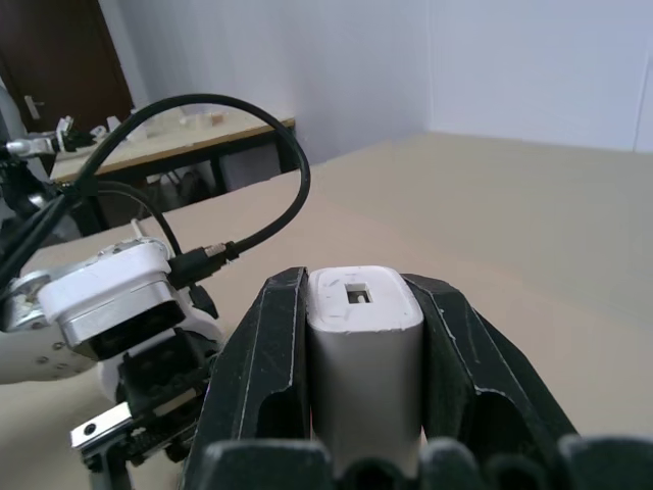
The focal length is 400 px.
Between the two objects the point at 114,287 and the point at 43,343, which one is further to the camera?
the point at 43,343

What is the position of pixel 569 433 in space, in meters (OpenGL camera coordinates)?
(0.035, -0.027, -0.056)

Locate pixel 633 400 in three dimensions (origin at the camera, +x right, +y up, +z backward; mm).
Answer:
(168, -85, -215)

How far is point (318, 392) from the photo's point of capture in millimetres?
75

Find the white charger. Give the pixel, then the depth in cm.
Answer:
(365, 337), 7.1 cm

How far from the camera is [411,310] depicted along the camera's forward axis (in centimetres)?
7.6

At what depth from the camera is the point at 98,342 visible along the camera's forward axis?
6.36 inches

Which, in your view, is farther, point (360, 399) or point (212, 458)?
point (360, 399)

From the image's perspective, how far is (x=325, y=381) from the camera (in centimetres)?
7.4

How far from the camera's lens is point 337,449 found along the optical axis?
0.079 meters

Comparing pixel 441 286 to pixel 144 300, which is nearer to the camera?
pixel 441 286

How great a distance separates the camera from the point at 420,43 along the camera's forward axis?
2.672 ft

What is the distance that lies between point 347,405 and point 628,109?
2.200 ft

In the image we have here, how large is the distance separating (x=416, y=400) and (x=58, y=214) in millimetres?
167

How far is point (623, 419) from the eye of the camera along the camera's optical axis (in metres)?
0.207

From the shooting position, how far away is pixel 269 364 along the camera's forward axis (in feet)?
0.199
